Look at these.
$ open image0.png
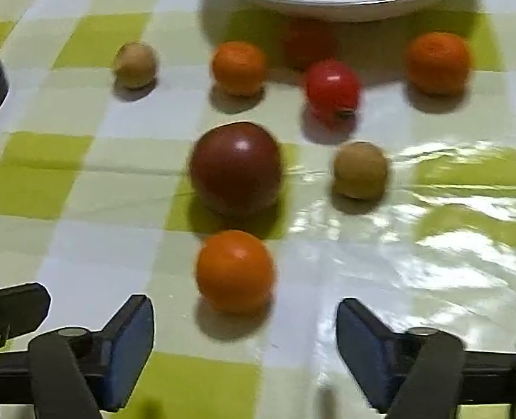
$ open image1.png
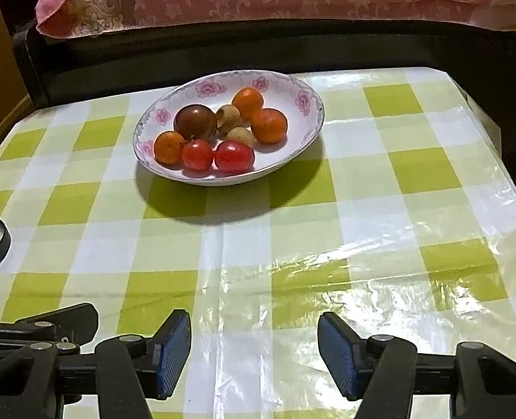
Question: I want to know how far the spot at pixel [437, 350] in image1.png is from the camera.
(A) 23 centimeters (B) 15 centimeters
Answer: A

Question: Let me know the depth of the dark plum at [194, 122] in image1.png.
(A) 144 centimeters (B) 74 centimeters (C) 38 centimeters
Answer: C

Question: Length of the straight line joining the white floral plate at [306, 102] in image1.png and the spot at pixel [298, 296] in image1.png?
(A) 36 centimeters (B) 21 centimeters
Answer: B

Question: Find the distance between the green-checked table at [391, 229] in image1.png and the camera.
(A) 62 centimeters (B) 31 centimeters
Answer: B

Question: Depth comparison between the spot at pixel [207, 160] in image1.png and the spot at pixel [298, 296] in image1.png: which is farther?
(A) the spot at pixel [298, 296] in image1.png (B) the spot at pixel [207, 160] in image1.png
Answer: B

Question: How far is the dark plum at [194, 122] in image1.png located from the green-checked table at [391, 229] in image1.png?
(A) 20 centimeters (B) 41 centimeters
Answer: A

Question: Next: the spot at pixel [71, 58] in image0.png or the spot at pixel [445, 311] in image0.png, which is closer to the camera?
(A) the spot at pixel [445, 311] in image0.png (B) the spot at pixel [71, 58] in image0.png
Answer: A

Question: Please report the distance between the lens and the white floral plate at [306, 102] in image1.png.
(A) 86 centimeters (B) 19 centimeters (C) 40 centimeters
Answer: C

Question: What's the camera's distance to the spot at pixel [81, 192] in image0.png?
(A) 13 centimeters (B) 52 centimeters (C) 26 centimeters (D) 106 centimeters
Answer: C

